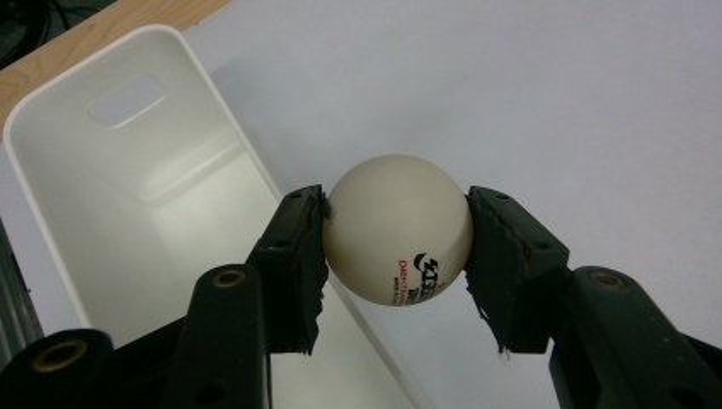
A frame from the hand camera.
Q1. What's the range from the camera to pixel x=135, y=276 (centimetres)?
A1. ~20.5 cm

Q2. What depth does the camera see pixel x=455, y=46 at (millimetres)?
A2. ~270 mm

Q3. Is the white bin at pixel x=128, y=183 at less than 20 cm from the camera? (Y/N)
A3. N

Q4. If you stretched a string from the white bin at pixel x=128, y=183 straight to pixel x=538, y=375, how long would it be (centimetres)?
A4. ~28.3 cm

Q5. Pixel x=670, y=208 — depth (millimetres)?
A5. ~224 mm

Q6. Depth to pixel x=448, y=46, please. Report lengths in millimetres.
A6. ~271 mm

